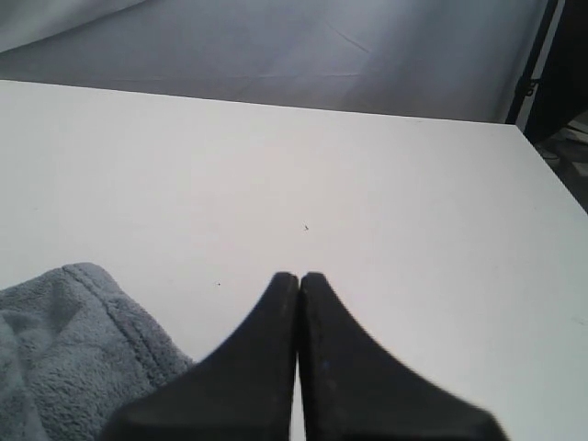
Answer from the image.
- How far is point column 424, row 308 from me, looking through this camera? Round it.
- roughly 0.36 m
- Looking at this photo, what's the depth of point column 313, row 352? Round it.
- roughly 0.08 m
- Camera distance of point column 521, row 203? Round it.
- roughly 0.50 m
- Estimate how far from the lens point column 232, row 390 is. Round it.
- roughly 0.06 m
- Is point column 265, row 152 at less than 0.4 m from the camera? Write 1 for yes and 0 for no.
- 0
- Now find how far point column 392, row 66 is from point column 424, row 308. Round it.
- roughly 0.82 m
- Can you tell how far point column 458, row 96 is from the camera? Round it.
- roughly 1.10 m
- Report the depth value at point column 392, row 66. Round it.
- roughly 1.07 m
